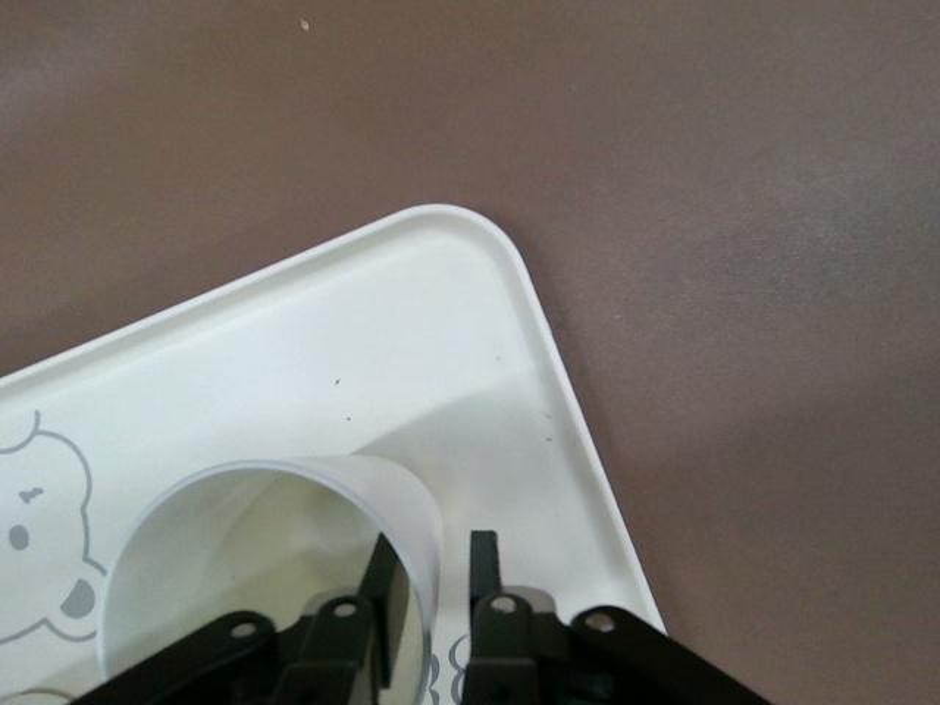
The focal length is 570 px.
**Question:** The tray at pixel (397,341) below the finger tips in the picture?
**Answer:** no

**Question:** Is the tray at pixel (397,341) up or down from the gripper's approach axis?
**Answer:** up

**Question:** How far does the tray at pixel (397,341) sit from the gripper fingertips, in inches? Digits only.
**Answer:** 3.0

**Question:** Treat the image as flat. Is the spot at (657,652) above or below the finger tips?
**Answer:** below

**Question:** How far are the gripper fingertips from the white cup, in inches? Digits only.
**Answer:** 2.6

